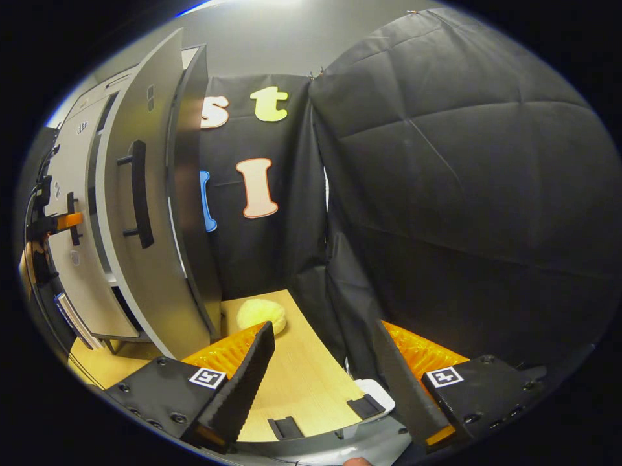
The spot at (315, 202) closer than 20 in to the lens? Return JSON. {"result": false}
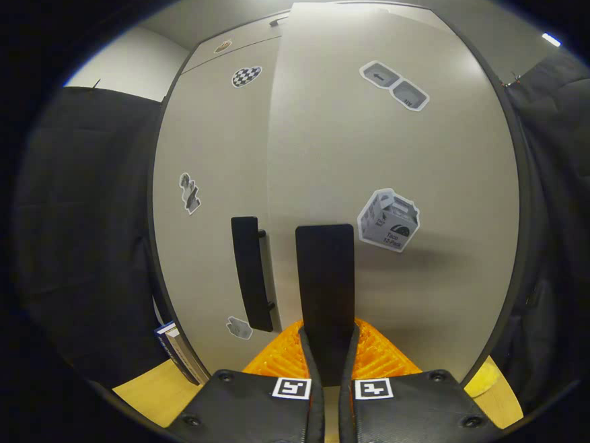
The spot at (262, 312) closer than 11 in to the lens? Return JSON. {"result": true}
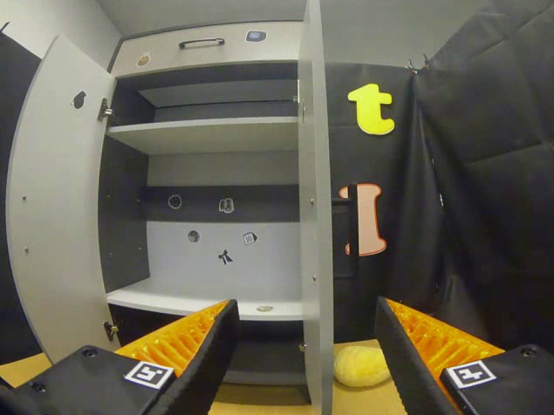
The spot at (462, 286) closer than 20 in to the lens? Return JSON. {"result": false}
